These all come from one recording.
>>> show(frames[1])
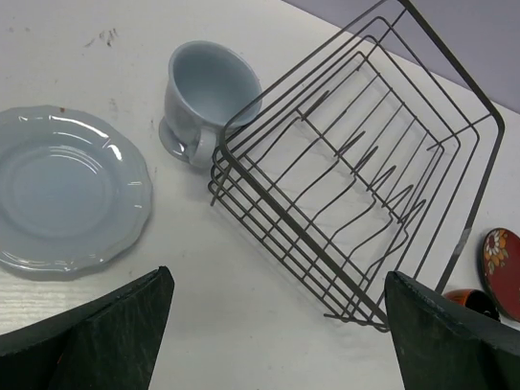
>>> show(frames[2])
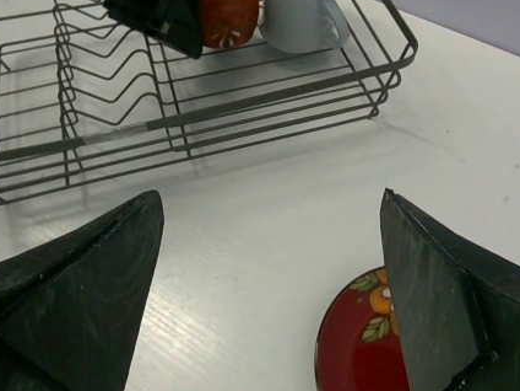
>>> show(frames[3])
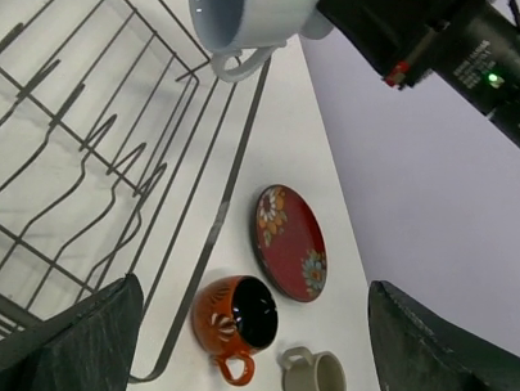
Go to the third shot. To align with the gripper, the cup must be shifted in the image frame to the left.
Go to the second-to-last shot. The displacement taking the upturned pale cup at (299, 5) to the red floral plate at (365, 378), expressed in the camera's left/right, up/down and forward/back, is 5 cm to the right, 31 cm down and 14 cm back.
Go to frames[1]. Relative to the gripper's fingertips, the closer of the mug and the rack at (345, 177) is the mug.
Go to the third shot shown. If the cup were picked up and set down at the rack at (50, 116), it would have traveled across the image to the left.
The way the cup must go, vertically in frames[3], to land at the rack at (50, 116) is up.
